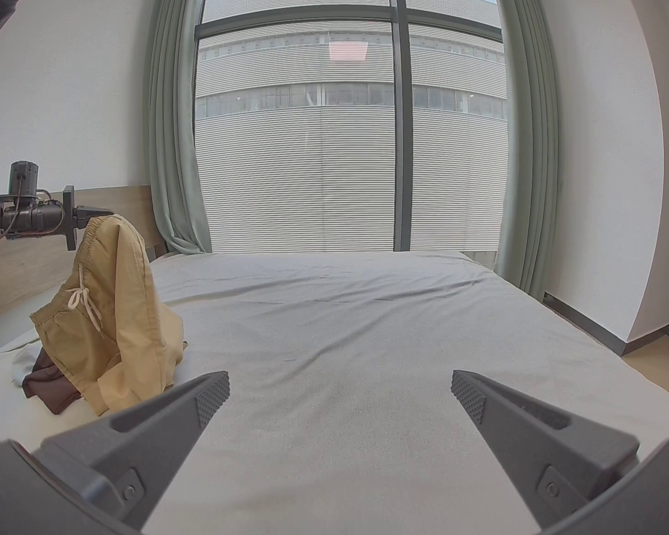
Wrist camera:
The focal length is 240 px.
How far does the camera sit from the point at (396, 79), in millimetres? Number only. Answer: 1227
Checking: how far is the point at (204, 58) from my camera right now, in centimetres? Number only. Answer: 119.0
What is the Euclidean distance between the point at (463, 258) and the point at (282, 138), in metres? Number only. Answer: 1.348
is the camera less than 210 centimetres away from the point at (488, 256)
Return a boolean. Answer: True
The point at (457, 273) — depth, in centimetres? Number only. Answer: 107.3
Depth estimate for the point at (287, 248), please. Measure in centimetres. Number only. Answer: 161.7
